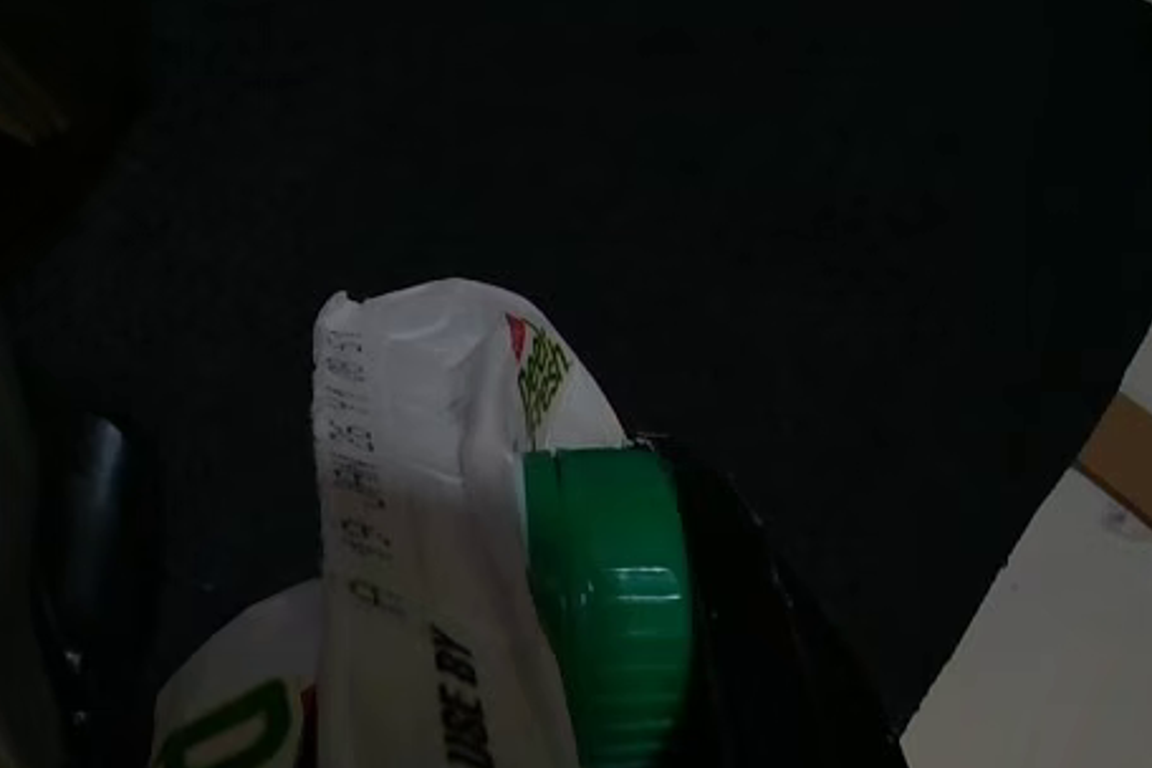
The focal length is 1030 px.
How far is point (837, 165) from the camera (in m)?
0.571
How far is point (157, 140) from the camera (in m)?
0.514
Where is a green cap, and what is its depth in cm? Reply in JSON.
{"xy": [612, 594], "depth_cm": 6.9}
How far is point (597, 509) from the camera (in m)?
0.073
